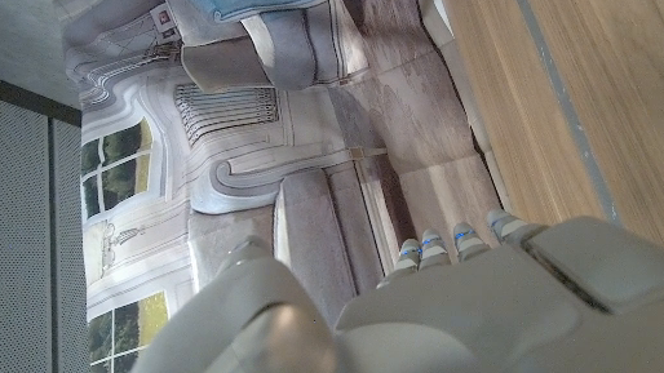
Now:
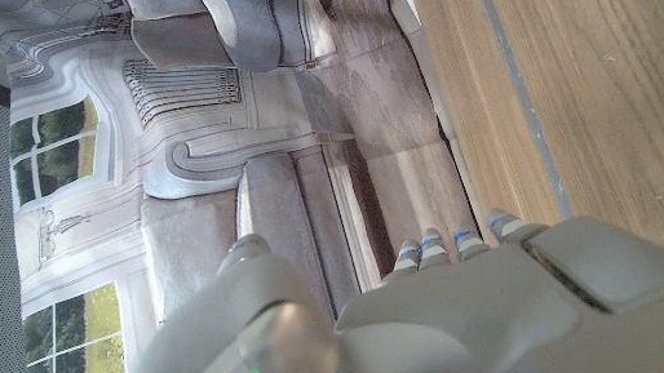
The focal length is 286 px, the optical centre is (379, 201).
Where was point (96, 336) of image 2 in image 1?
[147, 341]
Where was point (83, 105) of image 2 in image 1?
[140, 126]
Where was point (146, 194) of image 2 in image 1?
[192, 209]
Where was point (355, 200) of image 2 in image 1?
[388, 216]
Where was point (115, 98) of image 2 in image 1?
[167, 120]
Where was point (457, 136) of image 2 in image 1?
[493, 148]
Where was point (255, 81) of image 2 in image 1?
[291, 100]
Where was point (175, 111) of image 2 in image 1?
[219, 131]
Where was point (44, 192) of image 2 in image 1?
[107, 207]
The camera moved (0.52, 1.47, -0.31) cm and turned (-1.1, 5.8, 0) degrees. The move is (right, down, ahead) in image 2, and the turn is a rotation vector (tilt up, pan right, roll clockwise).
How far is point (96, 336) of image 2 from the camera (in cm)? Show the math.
Same point in image 1: (147, 341)
Lens distortion: small, but non-square pixels can throw off triangulation
Depth by eye ≈ 45.6 cm
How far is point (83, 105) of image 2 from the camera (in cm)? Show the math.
Same point in image 1: (140, 126)
Lens distortion: small, but non-square pixels can throw off triangulation
Depth by eye ≈ 56.6 cm
